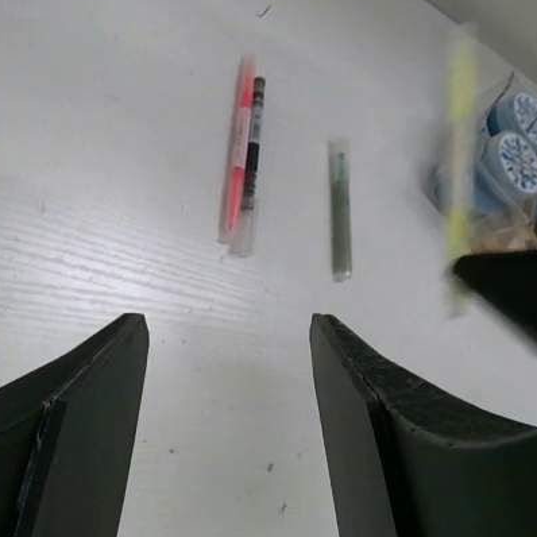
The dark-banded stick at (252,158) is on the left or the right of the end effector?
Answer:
right
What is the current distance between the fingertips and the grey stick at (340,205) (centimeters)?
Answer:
29.4
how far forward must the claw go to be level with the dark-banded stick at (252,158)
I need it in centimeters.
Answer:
21.5
